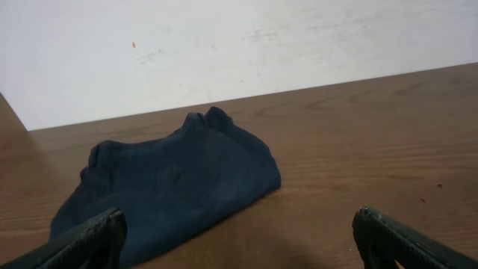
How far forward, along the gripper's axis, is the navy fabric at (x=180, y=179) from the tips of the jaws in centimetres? 19.0 cm
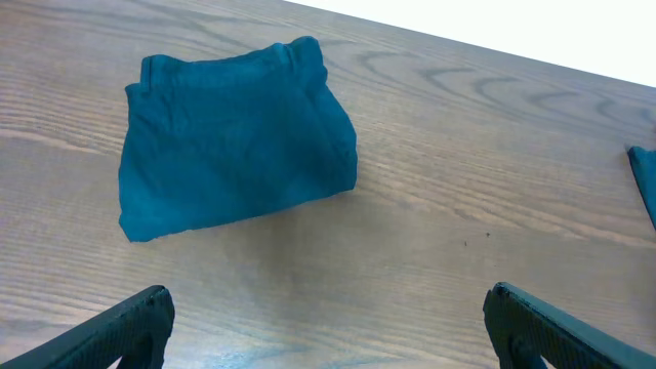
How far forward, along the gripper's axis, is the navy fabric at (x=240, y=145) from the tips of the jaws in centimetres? 31.3 cm
